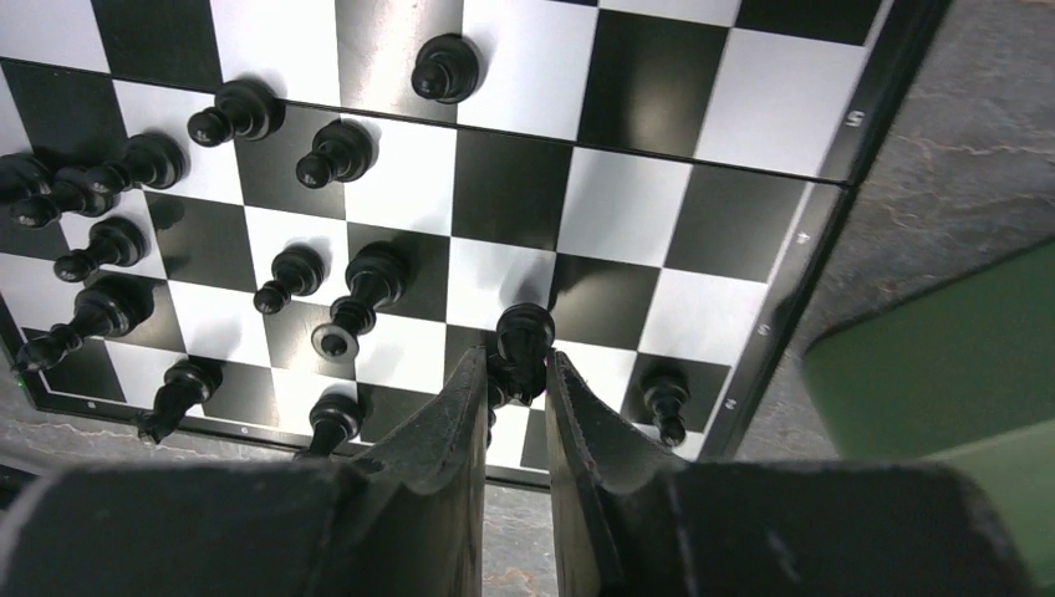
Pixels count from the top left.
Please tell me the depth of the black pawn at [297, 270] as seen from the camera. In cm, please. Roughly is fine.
Its depth is about 16cm.
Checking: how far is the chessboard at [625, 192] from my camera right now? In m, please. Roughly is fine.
Looks like 0.15m.
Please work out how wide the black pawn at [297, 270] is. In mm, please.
roughly 13mm
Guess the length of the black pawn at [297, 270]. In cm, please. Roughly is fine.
2cm end to end.
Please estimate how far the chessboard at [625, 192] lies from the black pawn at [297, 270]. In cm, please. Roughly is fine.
Approximately 10cm.
